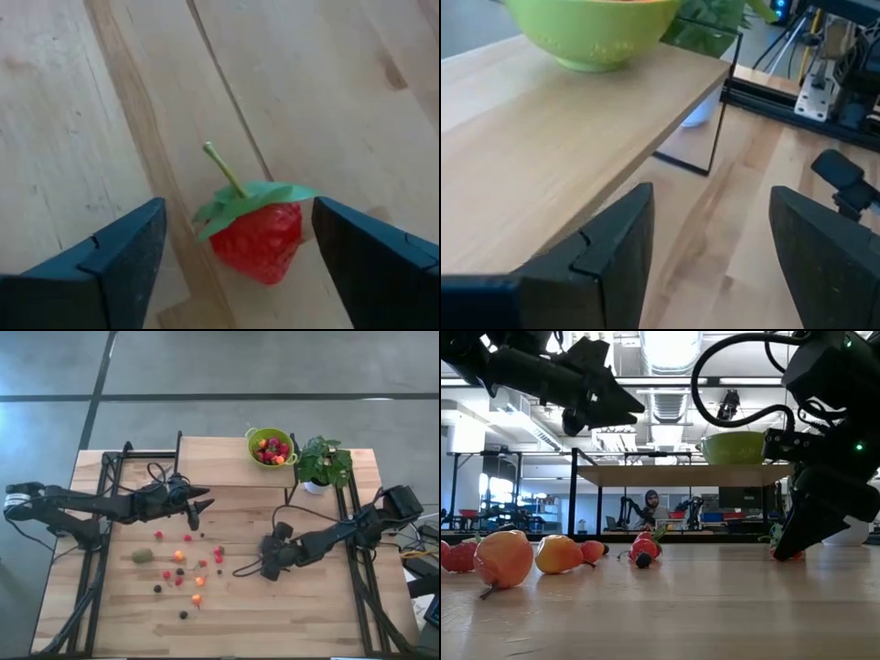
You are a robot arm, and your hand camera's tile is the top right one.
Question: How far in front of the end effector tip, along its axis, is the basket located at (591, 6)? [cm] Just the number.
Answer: 16.1

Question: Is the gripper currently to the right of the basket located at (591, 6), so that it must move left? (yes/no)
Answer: Yes.

